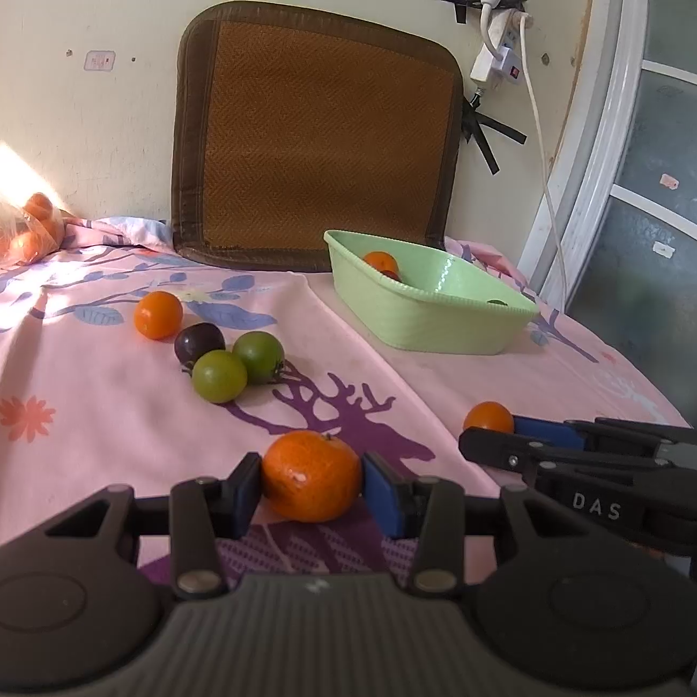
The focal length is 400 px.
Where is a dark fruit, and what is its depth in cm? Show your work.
Position in the image: (195, 340)
Edges: (175, 354), (219, 330)
Size in the image = √((219 − 175)² + (354 − 330)²) = 50 px
Real size ≈ 2.9 cm
Distance = focal length × real size / size in the image = 400 × 2.9 / 50 = 23.2 cm
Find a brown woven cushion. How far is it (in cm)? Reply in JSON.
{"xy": [314, 121], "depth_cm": 41.5}
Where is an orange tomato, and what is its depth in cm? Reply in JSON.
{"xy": [156, 313], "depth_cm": 23.0}
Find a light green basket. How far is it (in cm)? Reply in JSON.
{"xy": [439, 311], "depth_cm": 27.5}
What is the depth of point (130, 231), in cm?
39.0
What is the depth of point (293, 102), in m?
0.393
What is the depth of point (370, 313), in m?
0.311
